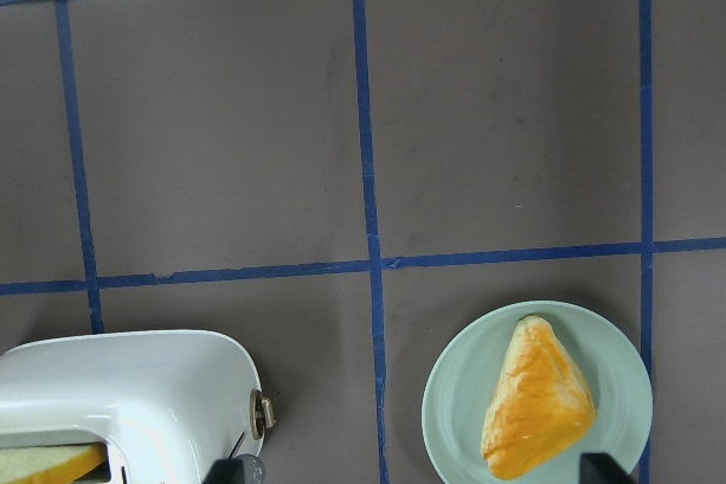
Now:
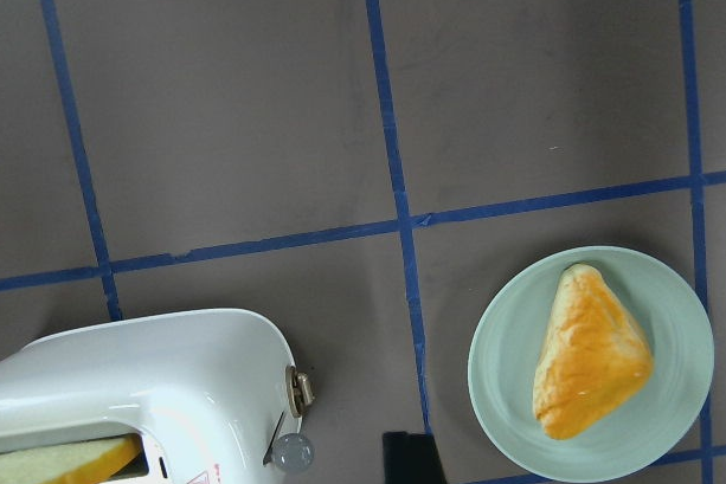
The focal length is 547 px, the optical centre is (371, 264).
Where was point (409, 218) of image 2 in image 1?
[380, 259]
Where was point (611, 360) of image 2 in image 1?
[554, 408]
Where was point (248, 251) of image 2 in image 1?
[227, 278]
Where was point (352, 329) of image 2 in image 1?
[318, 359]
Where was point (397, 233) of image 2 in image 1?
[368, 273]
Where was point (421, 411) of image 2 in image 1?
[377, 442]
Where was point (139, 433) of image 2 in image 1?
[105, 443]
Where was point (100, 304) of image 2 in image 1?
[83, 316]
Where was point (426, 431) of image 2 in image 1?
[381, 462]
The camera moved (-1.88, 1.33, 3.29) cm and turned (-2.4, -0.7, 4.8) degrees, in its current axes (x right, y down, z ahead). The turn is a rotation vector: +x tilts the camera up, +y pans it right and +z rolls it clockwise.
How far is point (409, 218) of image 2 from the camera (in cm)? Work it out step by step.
Match in image 1: (380, 259)
Lens distortion: small
Without the rotation = (380, 259) rotated by (2.4, 0.7, -4.8) degrees = (385, 235)
Parallax in x = 385 - 409 = -24 px
Pixels from centre = 385 - 371 = 14 px
Depth = (focal length * move right - pixels from centre * move ahead) / parallax = (547 * (-1.88) - 14 * 3.29) / (-24) = (-1028.36 - 46.06) / (-24) = -1074.42 / (-24) = 44.8 cm
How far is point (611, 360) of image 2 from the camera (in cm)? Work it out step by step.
Match in image 1: (554, 408)
Lens distortion: small
Without the rotation = (554, 408) rotated by (2.4, 0.7, -4.8) degrees = (570, 368)
Parallax in x = 570 - 611 = -41 px
Pixels from centre = 570 - 371 = 199 px
Depth = (focal length * move right - pixels from centre * move ahead) / parallax = (547 * (-1.88) - 199 * 3.29) / (-41) = (-1028.36 - 654.71) / (-41) = -1683.07 / (-41) = 41.1 cm
